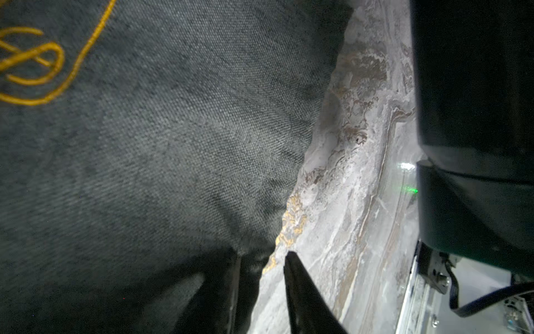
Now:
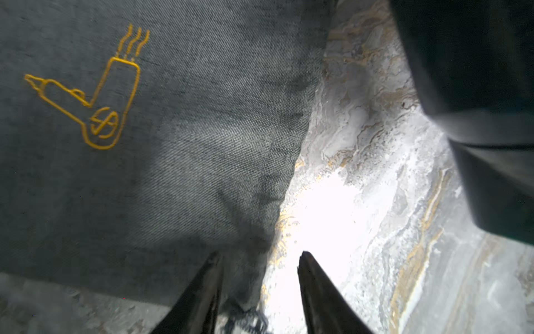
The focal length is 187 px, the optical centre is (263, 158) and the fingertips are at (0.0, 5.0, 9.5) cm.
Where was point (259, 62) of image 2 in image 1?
[273, 58]
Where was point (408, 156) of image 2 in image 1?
[355, 182]
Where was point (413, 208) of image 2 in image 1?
[354, 225]
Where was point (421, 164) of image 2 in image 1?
[361, 190]
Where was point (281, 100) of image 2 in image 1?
[291, 104]
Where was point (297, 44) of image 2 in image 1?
[312, 55]
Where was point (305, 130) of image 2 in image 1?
[311, 140]
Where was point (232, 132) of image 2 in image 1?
[250, 125]
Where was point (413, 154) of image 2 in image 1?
[358, 180]
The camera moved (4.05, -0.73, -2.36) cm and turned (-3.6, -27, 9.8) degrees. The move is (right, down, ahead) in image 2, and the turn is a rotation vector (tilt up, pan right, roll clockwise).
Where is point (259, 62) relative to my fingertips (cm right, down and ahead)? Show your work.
In image 1: (273, 58)
Lens distortion: small
Without the rotation = (273, 58) rotated by (3.6, 27, -9.8) degrees = (350, 19)
Shift in x = 350 − 259 = 91 px
Pixels from centre = 350 − 263 = 87 px
Depth = (focal length × move right − pixels from centre × move ahead) ÷ shift = (187 × 4.05 − 87 × (-2.36)) ÷ 91 = (757.35 − (-205.32)) ÷ 91 = 962.67 ÷ 91 = 10.6 cm
Right of the camera ≈ -0.2 cm
Down from the camera ≈ -5.1 cm
From the fingertips = (right, down, depth) − fingertips = (-0.2, -5.1, 10.6) − (0.0, 5.0, 9.5) = (-0.2, -10.1, 1.1) cm
Would closing now pinch that exact spot? no
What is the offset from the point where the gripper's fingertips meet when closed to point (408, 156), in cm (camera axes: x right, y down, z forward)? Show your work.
In image 1: (355, 182)
Lens distortion: small
Without the rotation = (355, 182) rotated by (3.6, 27, -9.8) degrees = (515, 145)
Shift in x = 515 − 408 = 107 px
Pixels from centre = 515 − 263 = 252 px
Depth = (focal length × move right − pixels from centre × move ahead) ÷ shift = (187 × 4.05 − 252 × (-2.36)) ÷ 107 = (757.35 − (-594.72)) ÷ 107 = 1352.07 ÷ 107 = 12.6 cm
Right of the camera = (x − centre x) × depth ÷ focal length = (408 − 263) × 12.6 ÷ 187 = 9.8 cm
Down from the camera = (y − centre y) × depth ÷ focal length = (156 − 158) × 12.6 ÷ 187 = -0.1 cm
From the fingertips = (right, down, depth) − fingertips = (9.8, -0.1, 12.6) − (0.0, 5.0, 9.5) = (9.8, -5.1, 3.1) cm
Would closing now pinch that exact spot? no
